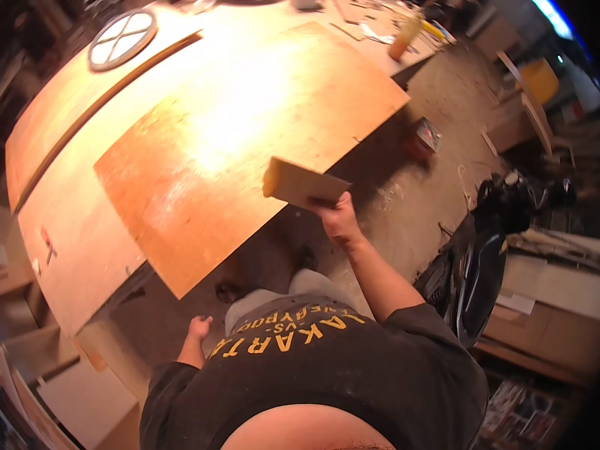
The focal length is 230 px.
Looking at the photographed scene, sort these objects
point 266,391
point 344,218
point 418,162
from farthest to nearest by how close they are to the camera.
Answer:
point 418,162 → point 344,218 → point 266,391

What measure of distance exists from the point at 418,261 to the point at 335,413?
178.8 centimetres

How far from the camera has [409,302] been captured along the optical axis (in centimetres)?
38.5

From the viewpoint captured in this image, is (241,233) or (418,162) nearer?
(241,233)

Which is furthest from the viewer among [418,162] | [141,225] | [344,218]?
[418,162]

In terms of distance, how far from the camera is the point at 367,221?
1.707 meters

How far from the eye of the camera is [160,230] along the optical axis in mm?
614

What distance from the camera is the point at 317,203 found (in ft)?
1.373

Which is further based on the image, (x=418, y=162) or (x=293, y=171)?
(x=418, y=162)

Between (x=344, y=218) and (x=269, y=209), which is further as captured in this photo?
(x=269, y=209)

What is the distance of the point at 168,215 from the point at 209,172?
0.615ft

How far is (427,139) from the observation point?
1492 mm

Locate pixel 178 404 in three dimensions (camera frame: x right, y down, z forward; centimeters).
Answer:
(-14.9, 23.7, 20.1)

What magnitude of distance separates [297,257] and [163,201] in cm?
94.2

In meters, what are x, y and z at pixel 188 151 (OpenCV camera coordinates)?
(-0.355, -0.243, 0.659)

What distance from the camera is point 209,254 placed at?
637 millimetres

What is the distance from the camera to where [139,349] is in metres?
1.252

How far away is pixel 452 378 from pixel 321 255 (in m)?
1.276

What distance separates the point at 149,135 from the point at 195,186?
10.95 inches

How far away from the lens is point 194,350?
0.507 m

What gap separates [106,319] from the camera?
1.130 meters

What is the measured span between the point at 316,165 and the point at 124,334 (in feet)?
5.745

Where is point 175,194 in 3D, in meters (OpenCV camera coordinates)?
(-0.379, -0.096, 0.630)
